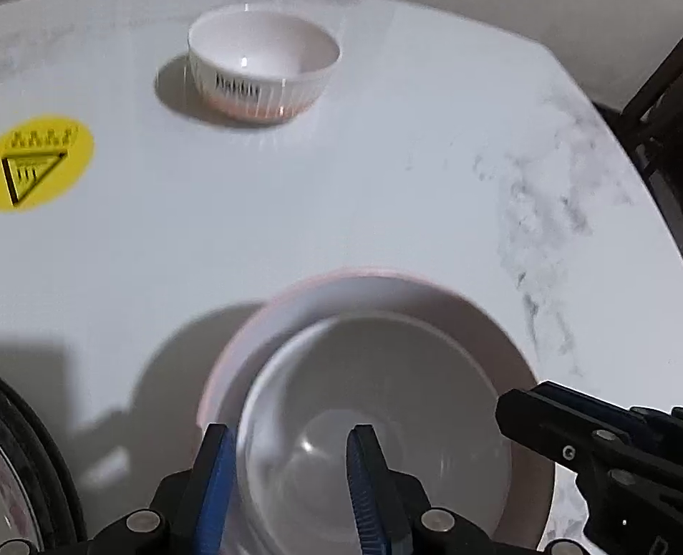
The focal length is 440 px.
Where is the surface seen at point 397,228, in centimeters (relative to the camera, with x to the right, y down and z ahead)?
(4.0, -3.5, 31.1)

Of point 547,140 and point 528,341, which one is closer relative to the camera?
point 528,341

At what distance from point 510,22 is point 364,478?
158.8 centimetres

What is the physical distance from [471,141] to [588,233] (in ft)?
0.480

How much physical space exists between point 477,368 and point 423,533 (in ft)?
0.391

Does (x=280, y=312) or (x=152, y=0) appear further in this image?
(x=152, y=0)

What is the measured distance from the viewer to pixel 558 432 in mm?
123

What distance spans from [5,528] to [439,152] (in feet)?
1.345

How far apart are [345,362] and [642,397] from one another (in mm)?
312

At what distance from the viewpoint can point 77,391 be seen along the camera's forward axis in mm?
196

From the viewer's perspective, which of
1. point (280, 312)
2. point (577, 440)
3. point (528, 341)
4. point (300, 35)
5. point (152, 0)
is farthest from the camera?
point (152, 0)

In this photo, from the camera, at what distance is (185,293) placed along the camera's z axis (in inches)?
9.49

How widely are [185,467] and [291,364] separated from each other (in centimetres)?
9.7

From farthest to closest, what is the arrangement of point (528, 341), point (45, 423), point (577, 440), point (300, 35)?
1. point (300, 35)
2. point (528, 341)
3. point (45, 423)
4. point (577, 440)

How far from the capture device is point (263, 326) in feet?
0.502

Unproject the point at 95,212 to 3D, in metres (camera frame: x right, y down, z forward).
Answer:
(-0.156, -0.046, 0.250)

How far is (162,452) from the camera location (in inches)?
7.68

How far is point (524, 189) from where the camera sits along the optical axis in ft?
1.265

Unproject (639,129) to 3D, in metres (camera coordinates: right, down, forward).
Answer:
(1.459, -0.747, 1.699)

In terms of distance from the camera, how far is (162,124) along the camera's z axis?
302mm

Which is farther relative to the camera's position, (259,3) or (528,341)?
(259,3)

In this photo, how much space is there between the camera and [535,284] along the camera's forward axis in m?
0.328

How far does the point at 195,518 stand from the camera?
2.79 inches
